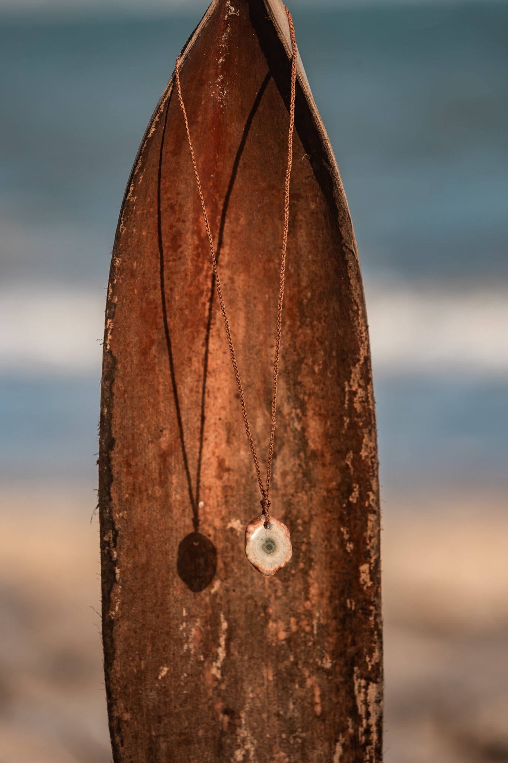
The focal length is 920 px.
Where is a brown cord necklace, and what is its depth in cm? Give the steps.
Pixel: (259, 529)
Opposite edges: (267, 575), (286, 10)
Size in pixels = sqrt((286 - 267)^2 + (575 - 10)^2) = 565 px
Physical size: about 26.0 cm
Distance from the camera = focal length * physical size / size in pixels = 920 * 26.0 / 565 = 42.3 cm
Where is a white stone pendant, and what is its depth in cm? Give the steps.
Pixel: (267, 545)
Opposite edges: (261, 514), (274, 574)
Size in pixels = sqrt((274 - 261)^2 + (574 - 514)^2) = 61 px
Physical size: about 2.8 cm
Distance from the camera = focal length * physical size / size in pixels = 920 * 2.8 / 61 = 42.2 cm
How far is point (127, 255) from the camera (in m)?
0.485
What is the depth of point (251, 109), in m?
0.498
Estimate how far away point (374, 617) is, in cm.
45.5
